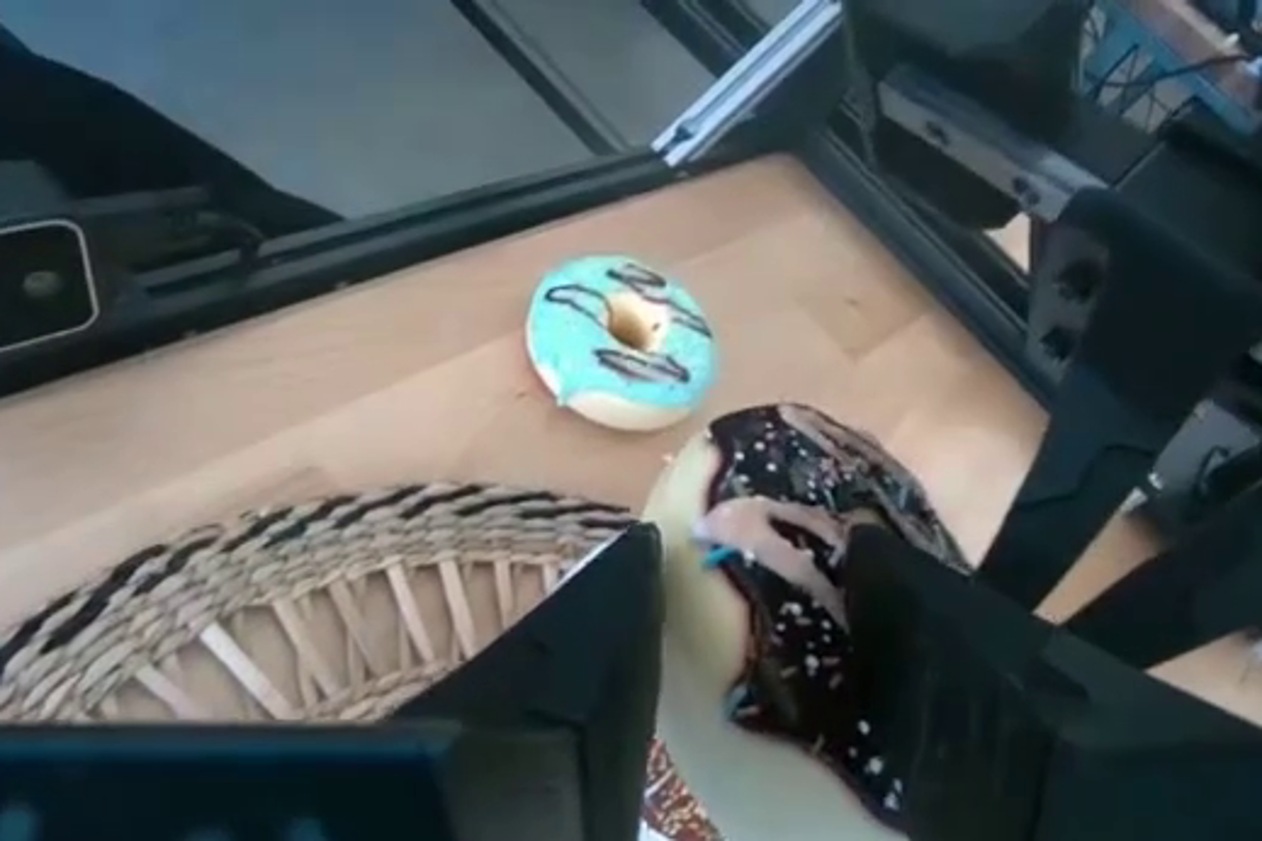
Input: Looking through the camera, how would the donut at x=621, y=339 have to move, left/right, up/down and forward/back, to end up at the chocolate-topped at x=808, y=477? Measure in centimetres. Use signs: + is right and up and forward. Format: JSON
Output: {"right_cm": 4.1, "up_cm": -4.6, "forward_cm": -21.6}
Input: Please say whether the donut is narrow enough for gripper fingers that open to 17 cm. Format: JSON
Output: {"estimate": true}
